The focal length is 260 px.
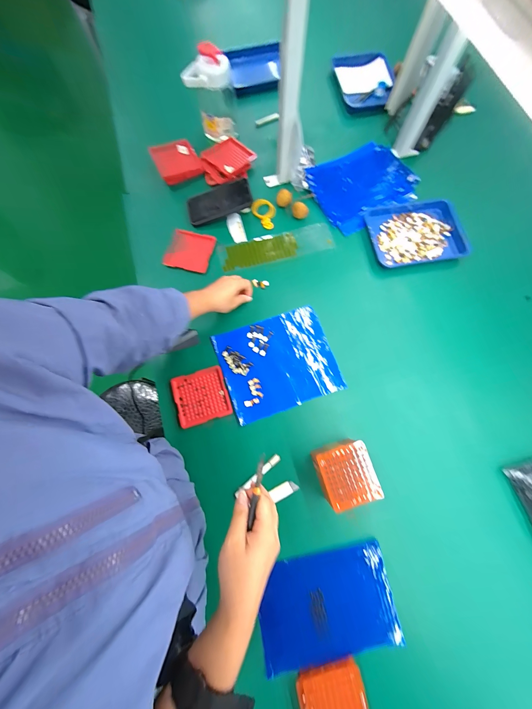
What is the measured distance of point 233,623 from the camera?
248mm

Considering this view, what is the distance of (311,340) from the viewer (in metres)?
0.548

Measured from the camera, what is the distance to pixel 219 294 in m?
0.475

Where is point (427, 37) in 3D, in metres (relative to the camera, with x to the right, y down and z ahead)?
(0.344, -0.674, 0.542)

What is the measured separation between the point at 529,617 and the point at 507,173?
106.5cm

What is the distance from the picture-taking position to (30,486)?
0.170 metres

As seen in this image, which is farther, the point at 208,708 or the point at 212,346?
the point at 212,346

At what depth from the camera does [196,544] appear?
37.4 cm

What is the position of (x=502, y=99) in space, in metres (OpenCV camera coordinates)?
(0.629, -0.677, 0.678)

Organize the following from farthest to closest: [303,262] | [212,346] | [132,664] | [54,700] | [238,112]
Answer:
[238,112] → [303,262] → [212,346] → [132,664] → [54,700]

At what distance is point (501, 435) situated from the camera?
54.8cm

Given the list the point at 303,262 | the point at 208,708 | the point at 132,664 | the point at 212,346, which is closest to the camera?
the point at 132,664

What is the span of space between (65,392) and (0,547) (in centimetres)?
11.7

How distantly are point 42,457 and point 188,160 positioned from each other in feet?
2.342

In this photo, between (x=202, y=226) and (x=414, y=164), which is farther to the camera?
(x=414, y=164)

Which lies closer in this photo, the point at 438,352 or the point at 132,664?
the point at 132,664

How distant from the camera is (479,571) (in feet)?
1.505

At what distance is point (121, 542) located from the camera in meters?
0.199

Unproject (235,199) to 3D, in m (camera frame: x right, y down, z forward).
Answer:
(-0.071, -0.361, 0.594)

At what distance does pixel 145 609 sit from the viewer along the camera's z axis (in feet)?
0.647

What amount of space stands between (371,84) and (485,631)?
132.9cm

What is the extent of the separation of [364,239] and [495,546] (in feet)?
2.180

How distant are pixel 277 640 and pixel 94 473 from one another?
442mm
